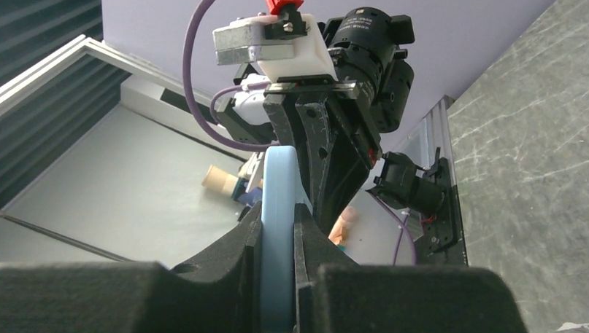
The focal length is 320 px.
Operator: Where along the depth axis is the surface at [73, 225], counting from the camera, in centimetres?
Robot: The surface at [73, 225] lies at roughly 267.2 centimetres from the camera.
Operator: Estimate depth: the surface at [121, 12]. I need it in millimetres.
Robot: From the viewpoint of this photo, the surface at [121, 12] is 794 millimetres away.
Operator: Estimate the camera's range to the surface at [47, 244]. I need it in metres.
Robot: In camera coordinates, the surface at [47, 244] has a depth of 2.517 metres.
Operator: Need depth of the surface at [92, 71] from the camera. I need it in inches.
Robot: Relative to the camera, the surface at [92, 71] sits at a depth of 119.0 inches.
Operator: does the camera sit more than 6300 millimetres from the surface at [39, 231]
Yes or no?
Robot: No
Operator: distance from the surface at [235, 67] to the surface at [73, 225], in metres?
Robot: The 3D distance between the surface at [235, 67] and the surface at [73, 225] comes to 2.648 metres.
